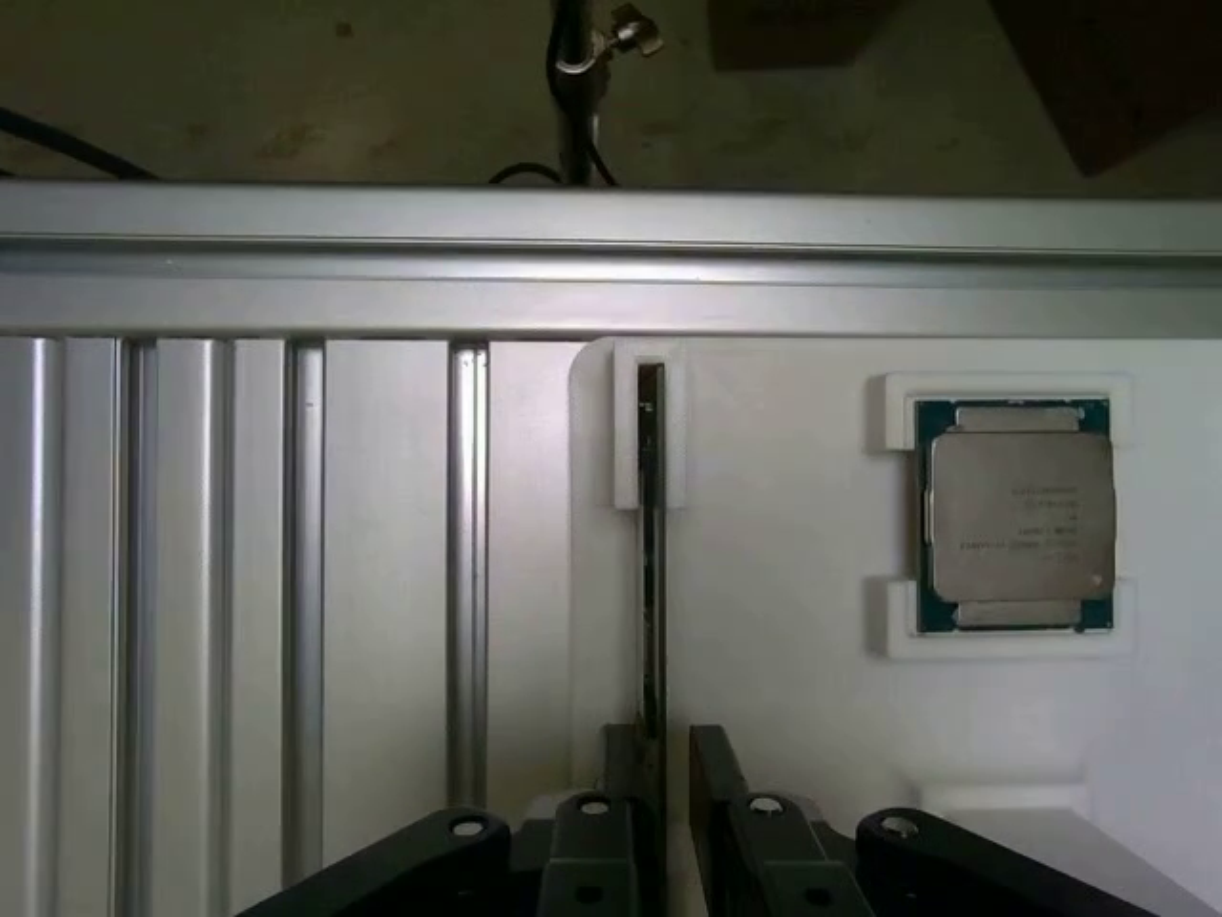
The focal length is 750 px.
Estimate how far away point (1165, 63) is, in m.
0.888
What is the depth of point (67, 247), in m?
0.180
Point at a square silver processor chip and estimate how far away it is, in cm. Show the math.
Position in the image: (1020, 520)
Edges: (928, 513), (1114, 513)
Apparent size = 1114 - 928 = 186 px
Actual size ≈ 4.2 cm
Depth = focal length · actual size / apparent size = 750 · 4.2 / 186 = 16.9 cm
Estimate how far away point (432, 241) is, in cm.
18.2
